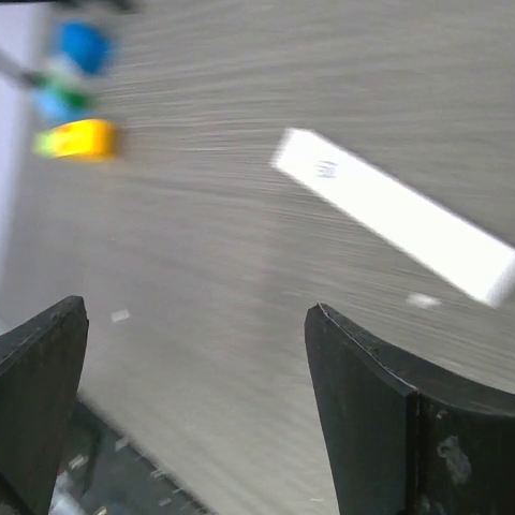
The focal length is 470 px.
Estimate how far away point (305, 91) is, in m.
0.308
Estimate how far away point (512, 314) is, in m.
0.213
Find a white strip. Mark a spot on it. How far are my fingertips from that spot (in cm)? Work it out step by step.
Where the fingertips would meet: at (194, 311), depth ≈ 14.9 cm
White strip: at (484, 267), depth ≈ 22.2 cm
Ahead = object depth - fingertip depth = 22.2 - 14.9 = 7.3 cm
Right of the fingertips ≈ 13.8 cm
Down from the fingertips ≈ -1.3 cm
Total distance = sqrt(ahead^2 + right^2 + down^2) = sqrt(7.3^2 + 13.8^2 + (-1.3)^2) = 15.7 cm
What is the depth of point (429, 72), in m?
0.249
